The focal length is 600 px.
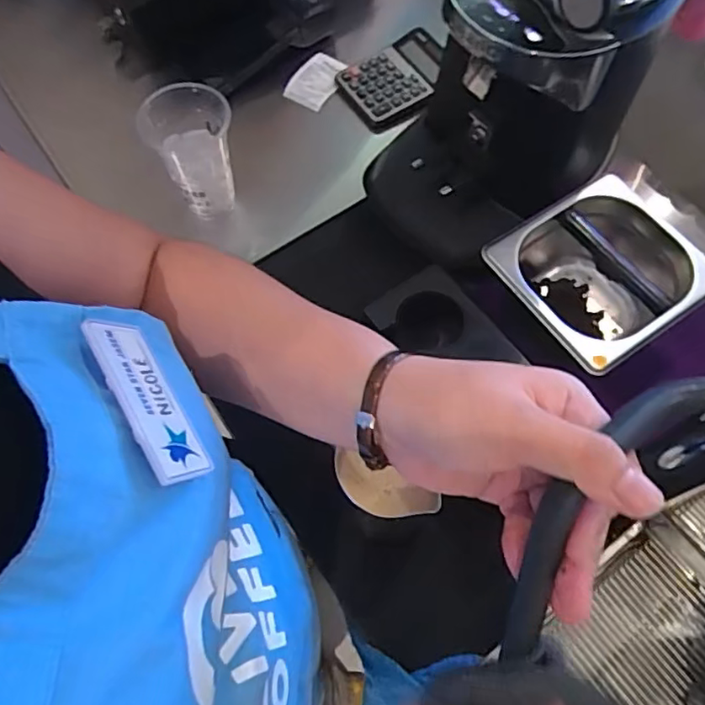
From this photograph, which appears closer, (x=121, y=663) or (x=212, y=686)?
(x=121, y=663)

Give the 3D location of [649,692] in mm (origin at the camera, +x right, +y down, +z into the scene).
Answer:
(208, 238, 418)

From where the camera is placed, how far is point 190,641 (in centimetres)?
22.8

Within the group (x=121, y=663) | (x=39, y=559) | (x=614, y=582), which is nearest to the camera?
(x=39, y=559)

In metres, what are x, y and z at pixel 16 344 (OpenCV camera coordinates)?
(-0.119, -0.003, 0.211)

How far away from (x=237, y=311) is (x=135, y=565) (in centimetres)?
14.7

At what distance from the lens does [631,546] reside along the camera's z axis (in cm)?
44.8

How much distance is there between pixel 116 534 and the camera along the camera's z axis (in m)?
0.206

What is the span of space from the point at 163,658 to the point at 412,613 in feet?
1.162

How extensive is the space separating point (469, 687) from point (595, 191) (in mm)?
492

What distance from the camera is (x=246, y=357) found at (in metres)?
0.318

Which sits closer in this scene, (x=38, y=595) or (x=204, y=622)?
(x=38, y=595)

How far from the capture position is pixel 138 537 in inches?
8.42

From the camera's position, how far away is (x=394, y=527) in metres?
0.544

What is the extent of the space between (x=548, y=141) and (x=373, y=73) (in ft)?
1.030

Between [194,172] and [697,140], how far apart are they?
1.966ft

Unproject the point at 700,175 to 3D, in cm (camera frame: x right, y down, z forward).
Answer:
(43.7, -22.3, 74.9)

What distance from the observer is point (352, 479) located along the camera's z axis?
52.6 cm

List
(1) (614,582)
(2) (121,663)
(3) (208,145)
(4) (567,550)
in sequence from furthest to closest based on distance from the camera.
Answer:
1. (3) (208,145)
2. (1) (614,582)
3. (4) (567,550)
4. (2) (121,663)

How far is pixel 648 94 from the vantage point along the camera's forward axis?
710 millimetres

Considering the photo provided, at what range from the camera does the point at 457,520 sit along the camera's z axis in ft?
1.768

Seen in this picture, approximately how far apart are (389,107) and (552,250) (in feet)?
0.951

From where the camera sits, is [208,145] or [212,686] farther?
[208,145]
